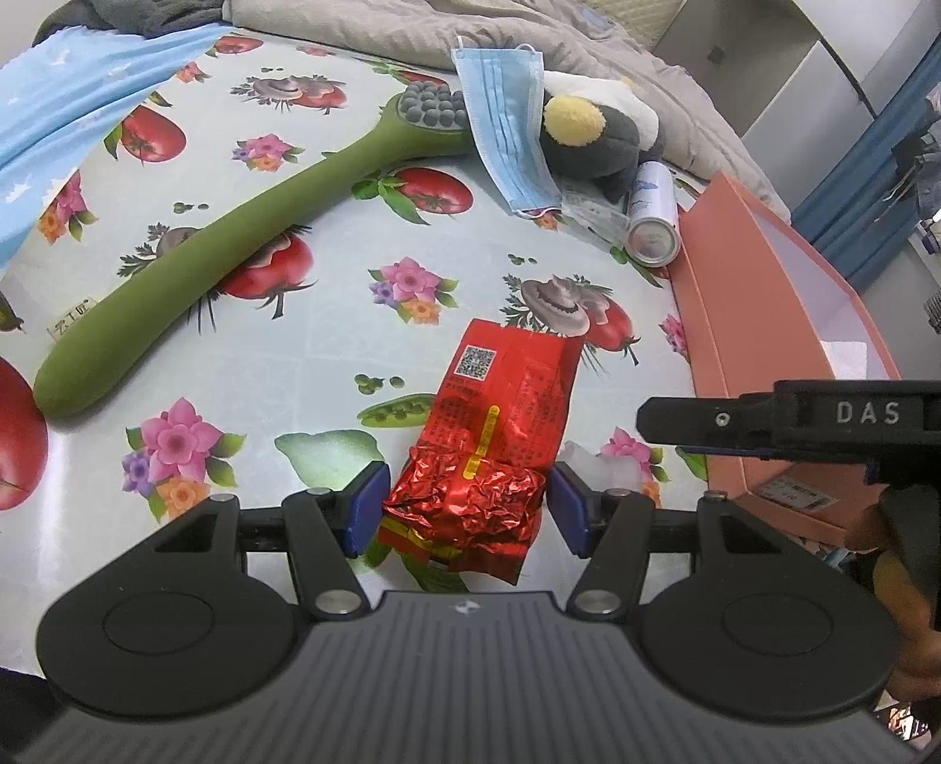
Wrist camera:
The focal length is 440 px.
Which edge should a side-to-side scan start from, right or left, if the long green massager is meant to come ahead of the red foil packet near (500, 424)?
Left

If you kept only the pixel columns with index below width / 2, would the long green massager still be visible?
Yes

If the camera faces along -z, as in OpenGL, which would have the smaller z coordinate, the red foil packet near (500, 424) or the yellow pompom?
The yellow pompom

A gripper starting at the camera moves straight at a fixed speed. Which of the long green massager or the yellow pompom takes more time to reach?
The yellow pompom

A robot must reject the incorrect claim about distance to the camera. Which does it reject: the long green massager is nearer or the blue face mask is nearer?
The blue face mask is nearer

